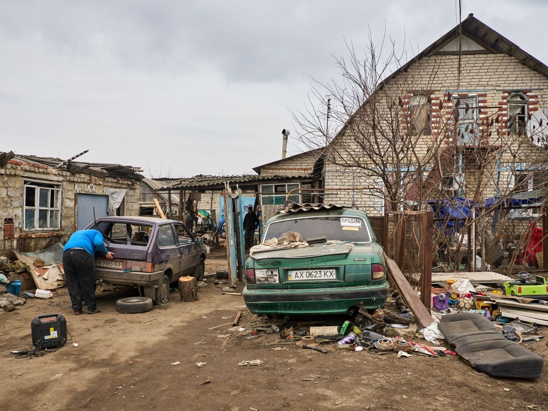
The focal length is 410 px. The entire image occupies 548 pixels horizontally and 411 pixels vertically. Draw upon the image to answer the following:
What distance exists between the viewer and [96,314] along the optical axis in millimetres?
6912

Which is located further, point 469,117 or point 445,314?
point 469,117

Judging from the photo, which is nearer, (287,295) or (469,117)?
(287,295)

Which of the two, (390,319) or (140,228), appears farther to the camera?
(140,228)

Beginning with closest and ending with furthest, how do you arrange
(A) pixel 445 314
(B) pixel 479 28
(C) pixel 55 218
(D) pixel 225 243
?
(A) pixel 445 314
(C) pixel 55 218
(B) pixel 479 28
(D) pixel 225 243

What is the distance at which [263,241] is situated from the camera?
5932 millimetres

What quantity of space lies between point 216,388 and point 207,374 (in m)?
0.43

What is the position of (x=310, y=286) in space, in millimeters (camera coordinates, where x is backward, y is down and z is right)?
(-4909, 973, 433)

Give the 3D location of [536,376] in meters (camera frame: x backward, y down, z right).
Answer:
(-3.53, 1.47, 2.25)

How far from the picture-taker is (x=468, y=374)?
12.2 feet

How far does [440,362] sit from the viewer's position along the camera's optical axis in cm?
405

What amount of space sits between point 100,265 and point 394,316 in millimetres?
5109

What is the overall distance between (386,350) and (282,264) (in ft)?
4.92

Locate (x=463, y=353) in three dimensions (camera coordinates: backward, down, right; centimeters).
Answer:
(-412, 148, 190)

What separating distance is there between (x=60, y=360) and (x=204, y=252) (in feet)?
18.7

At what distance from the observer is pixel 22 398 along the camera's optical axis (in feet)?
11.7

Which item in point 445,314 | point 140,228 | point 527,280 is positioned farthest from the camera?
point 140,228

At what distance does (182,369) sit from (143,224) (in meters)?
4.16

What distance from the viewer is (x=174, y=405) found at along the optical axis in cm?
334

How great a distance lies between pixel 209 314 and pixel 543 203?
766 cm

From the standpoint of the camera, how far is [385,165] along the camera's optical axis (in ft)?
28.0

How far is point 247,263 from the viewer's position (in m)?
5.21

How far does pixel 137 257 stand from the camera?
7.23 meters
